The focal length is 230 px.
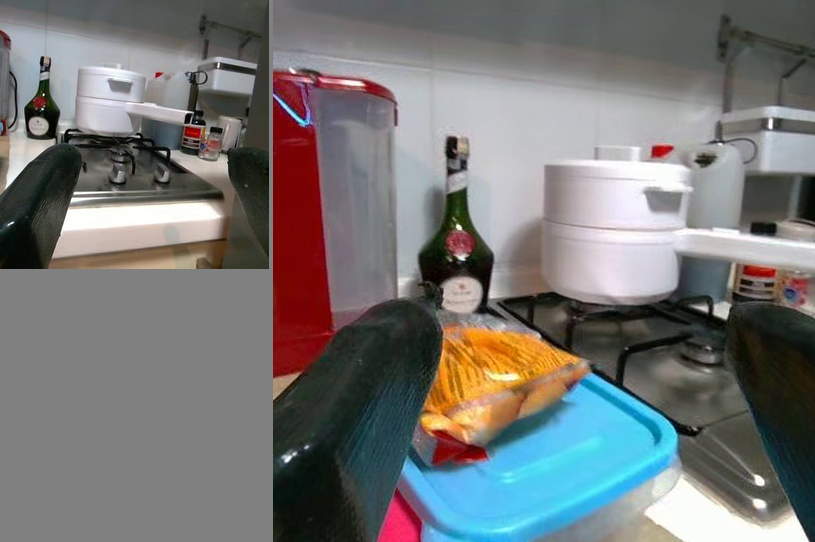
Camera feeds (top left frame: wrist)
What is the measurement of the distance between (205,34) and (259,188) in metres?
0.930

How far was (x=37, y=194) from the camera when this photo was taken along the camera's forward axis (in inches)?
2.44

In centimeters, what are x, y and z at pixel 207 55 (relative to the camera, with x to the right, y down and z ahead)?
(29.1, -31.6, 89.9)

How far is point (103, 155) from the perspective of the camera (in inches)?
19.05

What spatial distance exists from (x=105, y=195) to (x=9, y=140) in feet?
1.304

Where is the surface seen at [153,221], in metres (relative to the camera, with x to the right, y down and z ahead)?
(0.025, 0.113, 0.295)

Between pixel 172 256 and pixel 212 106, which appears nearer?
pixel 172 256

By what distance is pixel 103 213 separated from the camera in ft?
0.958

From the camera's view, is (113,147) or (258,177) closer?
(258,177)

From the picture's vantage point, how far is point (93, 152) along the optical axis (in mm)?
502

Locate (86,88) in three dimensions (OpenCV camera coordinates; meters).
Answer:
(-0.122, -0.118, 0.572)

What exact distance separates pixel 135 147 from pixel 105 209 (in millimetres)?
299

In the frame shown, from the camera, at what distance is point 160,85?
2.414ft

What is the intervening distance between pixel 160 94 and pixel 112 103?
0.724 ft

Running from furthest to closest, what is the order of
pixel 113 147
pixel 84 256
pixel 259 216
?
1. pixel 113 147
2. pixel 84 256
3. pixel 259 216

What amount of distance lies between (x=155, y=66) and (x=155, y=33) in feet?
0.391

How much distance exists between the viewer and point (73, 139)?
59.0 centimetres

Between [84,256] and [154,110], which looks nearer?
[84,256]

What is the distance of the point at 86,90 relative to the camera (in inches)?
22.54

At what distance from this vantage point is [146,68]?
0.844 metres

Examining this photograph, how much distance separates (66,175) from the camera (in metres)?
0.084

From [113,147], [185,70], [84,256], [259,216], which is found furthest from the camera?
[185,70]

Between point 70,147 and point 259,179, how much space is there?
72mm
